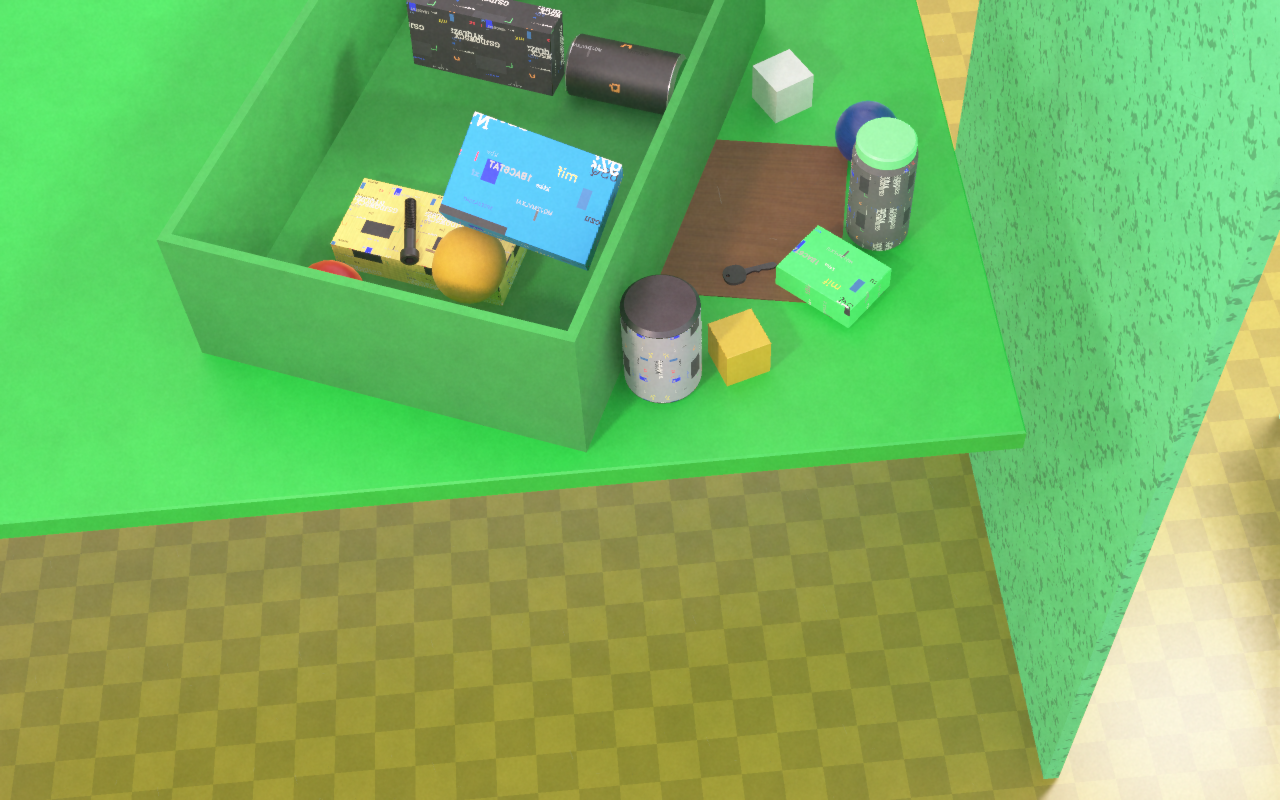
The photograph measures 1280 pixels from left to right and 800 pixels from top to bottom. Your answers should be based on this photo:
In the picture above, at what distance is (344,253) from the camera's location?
68.24 inches

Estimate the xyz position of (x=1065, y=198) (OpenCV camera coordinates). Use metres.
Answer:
(0.472, -0.224, 1.931)

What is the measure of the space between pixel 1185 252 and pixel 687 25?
648 millimetres

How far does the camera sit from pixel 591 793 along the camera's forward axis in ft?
7.53

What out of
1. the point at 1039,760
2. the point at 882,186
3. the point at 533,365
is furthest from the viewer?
the point at 1039,760

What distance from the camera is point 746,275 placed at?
1729mm

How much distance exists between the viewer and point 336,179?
71.90 inches

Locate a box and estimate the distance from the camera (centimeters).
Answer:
(490, 41), 178.6 centimeters

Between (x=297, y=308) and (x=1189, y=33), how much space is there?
0.82 meters

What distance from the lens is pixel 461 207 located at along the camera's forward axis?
62.20 inches

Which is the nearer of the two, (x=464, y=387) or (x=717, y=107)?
(x=464, y=387)

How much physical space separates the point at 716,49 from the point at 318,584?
3.641 ft

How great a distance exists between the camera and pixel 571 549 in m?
2.51

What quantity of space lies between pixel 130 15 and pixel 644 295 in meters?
0.79

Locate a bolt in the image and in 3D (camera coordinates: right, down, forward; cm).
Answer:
(409, 234), at (-22.6, -16.2, 170.7)

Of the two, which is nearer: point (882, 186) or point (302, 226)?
point (882, 186)

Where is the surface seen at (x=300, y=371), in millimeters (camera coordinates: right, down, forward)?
(-326, -27, 1672)

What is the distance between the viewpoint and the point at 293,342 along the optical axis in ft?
5.36

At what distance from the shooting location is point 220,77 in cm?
192.4
